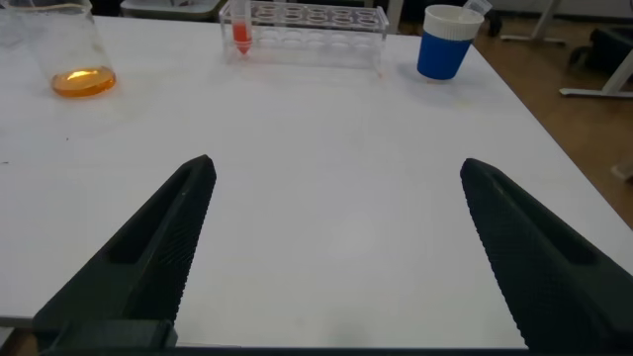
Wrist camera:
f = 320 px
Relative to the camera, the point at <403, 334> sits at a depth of 22.3 centimeters.
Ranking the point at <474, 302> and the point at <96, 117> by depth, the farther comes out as the point at <96, 117>.
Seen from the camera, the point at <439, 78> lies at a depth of 48.1 centimeters.
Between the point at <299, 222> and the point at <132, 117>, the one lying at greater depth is the point at <132, 117>.
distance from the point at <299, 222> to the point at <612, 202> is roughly 168.3 centimeters
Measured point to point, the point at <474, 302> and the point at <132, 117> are 40.8 centimeters apart.
